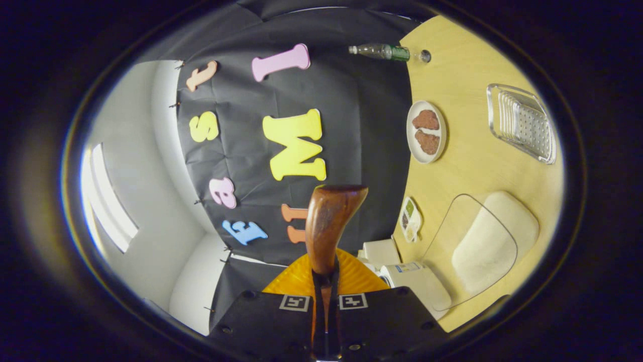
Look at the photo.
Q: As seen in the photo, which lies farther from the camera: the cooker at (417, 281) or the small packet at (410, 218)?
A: The small packet sits farther back.
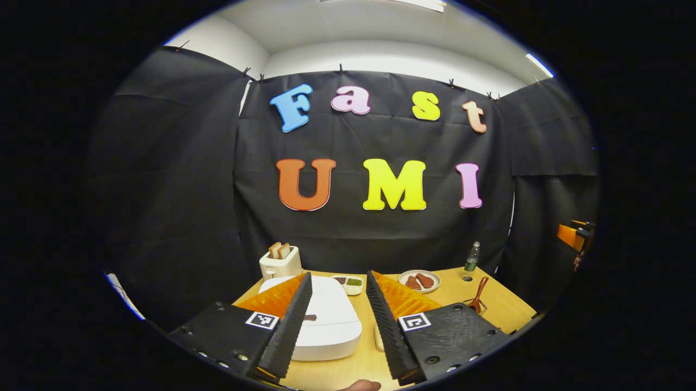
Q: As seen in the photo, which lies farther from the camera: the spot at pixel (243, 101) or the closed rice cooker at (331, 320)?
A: The spot at pixel (243, 101) sits farther back.
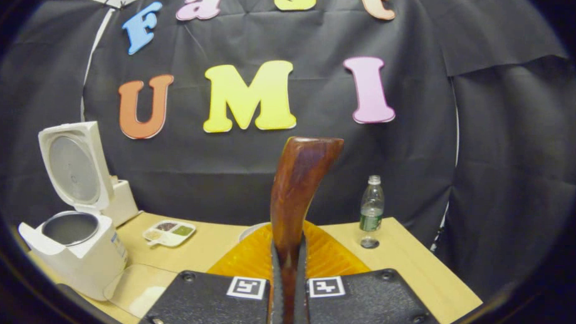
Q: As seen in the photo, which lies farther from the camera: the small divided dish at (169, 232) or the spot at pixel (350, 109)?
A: The spot at pixel (350, 109) sits farther back.
